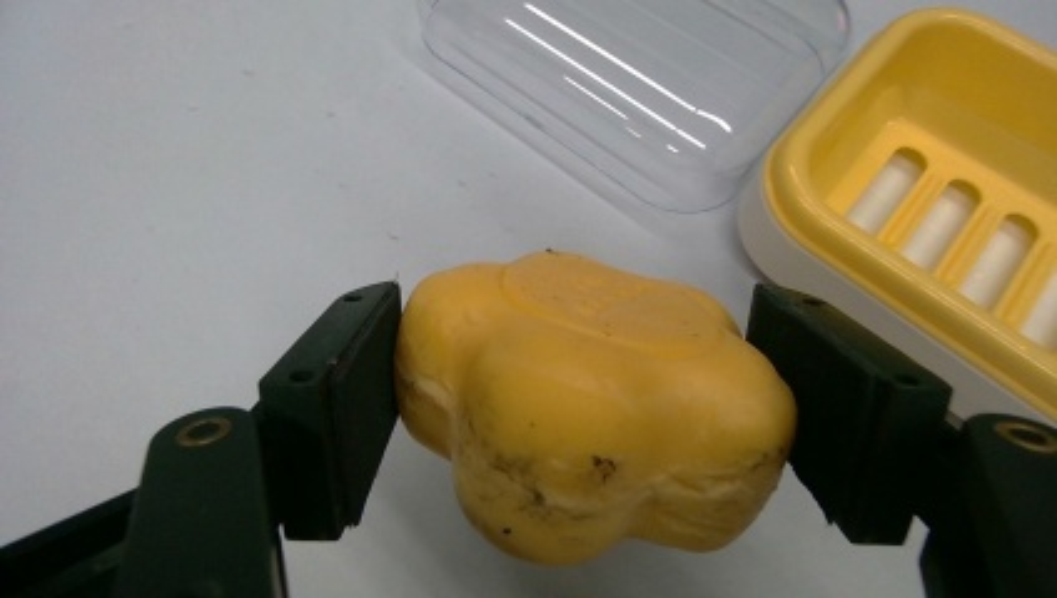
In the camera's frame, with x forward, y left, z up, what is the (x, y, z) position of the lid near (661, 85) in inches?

(7.4, -1.8, 2.9)

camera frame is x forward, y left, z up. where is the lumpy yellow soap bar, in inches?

(2.7, -0.3, -0.5)

